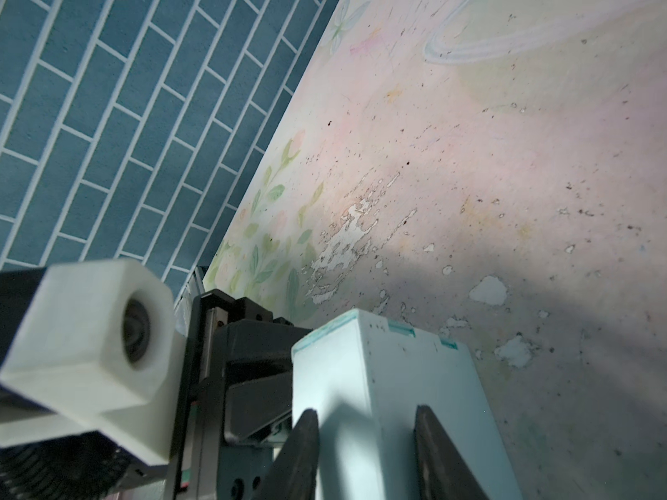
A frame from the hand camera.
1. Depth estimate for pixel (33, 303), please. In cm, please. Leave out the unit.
7.5
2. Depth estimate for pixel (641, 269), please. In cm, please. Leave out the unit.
11.6
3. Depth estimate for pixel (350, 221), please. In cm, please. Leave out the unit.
29.0
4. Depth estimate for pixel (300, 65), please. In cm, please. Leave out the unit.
58.9
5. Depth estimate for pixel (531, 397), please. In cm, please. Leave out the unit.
13.2
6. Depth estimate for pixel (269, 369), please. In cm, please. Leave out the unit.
14.7
